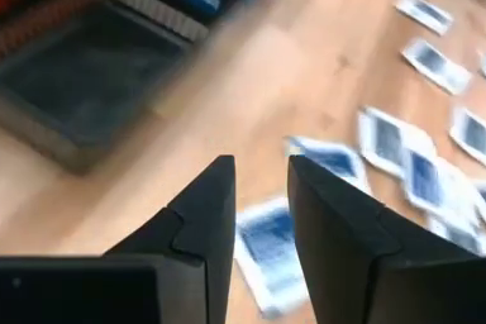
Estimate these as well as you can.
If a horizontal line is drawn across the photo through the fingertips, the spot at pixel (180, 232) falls below it.
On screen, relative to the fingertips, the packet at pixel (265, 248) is lower.
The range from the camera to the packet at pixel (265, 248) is 20.2 cm.
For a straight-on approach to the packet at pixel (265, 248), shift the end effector 0.9 cm right and 8.1 cm down.
